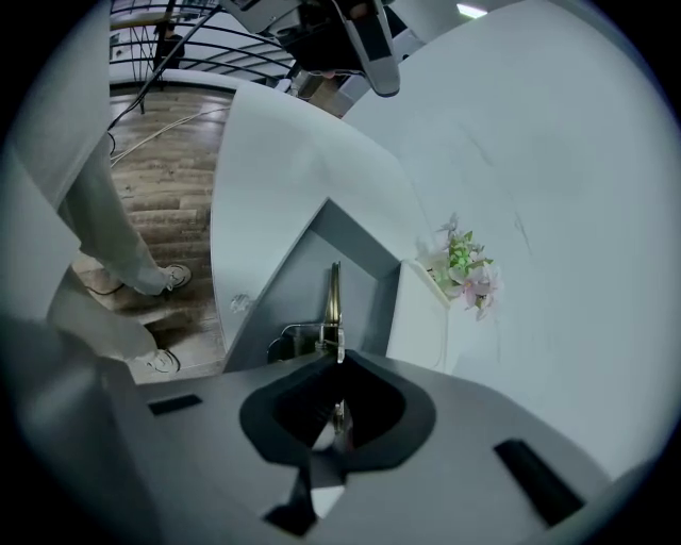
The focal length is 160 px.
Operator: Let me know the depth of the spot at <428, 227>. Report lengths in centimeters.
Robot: 53.2 centimeters
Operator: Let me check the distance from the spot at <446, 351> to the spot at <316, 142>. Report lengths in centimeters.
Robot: 44.4 centimeters
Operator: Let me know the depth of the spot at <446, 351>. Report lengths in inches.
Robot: 8.4 inches
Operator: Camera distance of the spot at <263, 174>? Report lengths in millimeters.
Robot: 177 millimeters
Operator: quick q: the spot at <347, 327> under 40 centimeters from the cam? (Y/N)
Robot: Y
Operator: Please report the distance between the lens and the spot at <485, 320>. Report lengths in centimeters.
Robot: 41.6 centimeters
